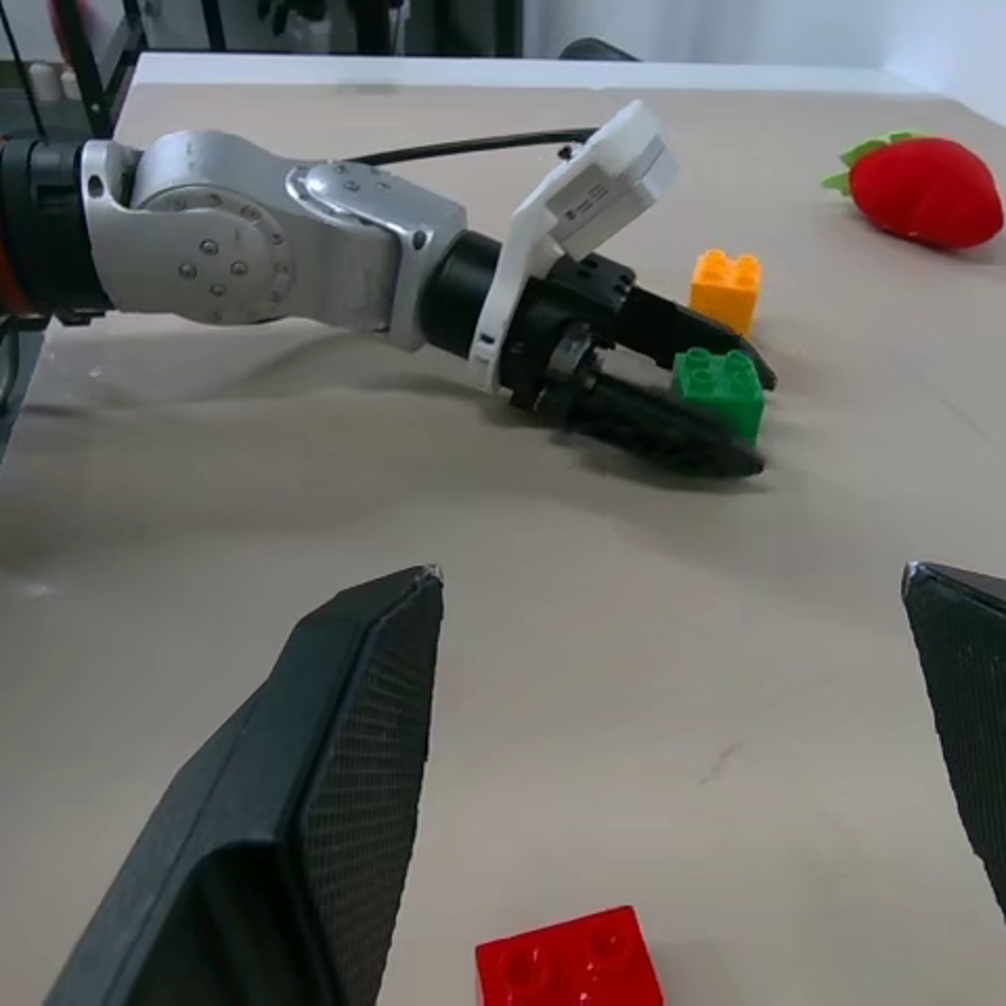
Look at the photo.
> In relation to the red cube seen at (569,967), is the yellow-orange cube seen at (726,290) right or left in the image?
right
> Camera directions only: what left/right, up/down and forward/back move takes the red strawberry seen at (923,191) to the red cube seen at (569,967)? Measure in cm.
19.8 cm to the left / 26.7 cm down / 34.3 cm back
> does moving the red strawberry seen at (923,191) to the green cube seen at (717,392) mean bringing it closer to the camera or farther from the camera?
closer
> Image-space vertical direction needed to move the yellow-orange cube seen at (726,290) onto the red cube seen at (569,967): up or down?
down
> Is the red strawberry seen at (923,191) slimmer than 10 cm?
yes
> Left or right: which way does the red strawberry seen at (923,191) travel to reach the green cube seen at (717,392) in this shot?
left
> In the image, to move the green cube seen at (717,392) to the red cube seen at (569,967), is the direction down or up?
down
